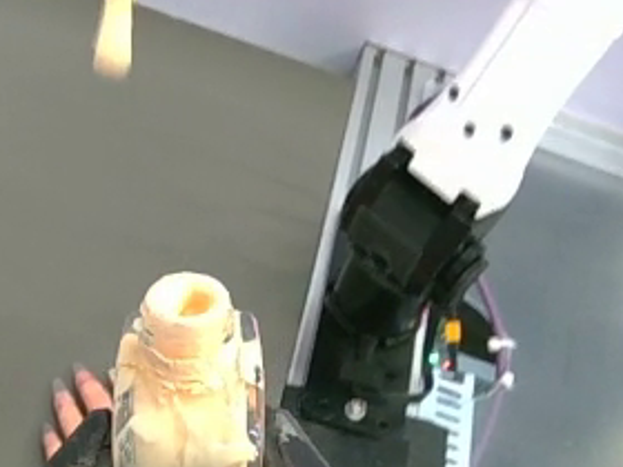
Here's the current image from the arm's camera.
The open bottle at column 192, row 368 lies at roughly 0.110 meters from the camera.
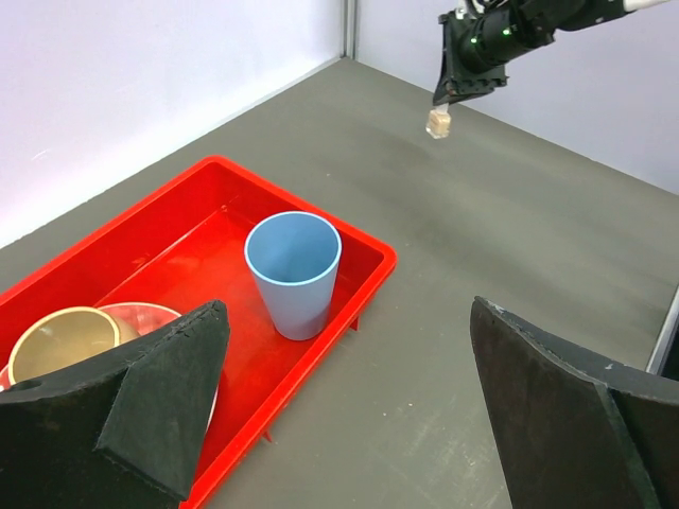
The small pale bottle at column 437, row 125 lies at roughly 0.626 meters from the camera.
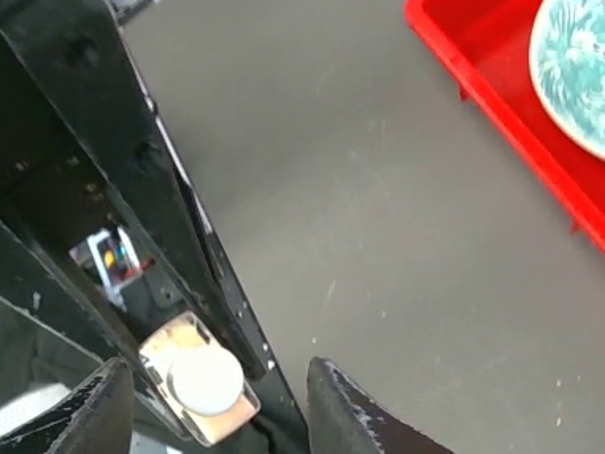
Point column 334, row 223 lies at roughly 0.571 meters from the camera.
